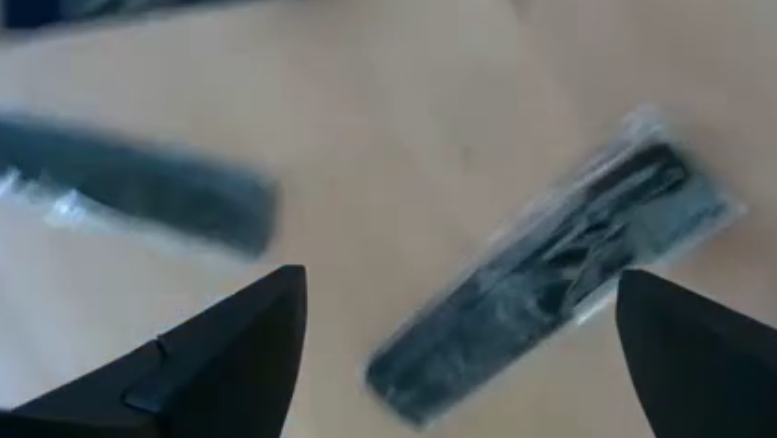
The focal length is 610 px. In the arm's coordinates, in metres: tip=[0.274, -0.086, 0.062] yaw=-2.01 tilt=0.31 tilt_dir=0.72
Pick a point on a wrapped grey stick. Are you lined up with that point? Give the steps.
Wrapped grey stick: at (548, 286)
Where the gripper would land: (510, 200)
Offset right in the picture ≈ 0.012 m
Offset up in the picture ≈ -0.026 m
Picture right, in the arm's axes = (cos(yaw), sin(yaw)) = (cos(-2.01), sin(-2.01)) = (-0.425, -0.905)
Picture up, in the arm's axes = (-sin(yaw), cos(yaw)) = (0.905, -0.425)
Move = offset right × picture right + offset up × picture up = 0.012 × (-0.425, -0.905) + (-0.026) × (0.905, -0.425) = (-0.029, 0.000) m
New position = tip + move = (0.274, -0.086) + (-0.029, 0.000) = (0.245, -0.086) m
Length of the move = √((-0.029)² + 0.000²) = 0.029 m
Lined up (within 0.02 m)? 0.029 ≥ 0.02, so no
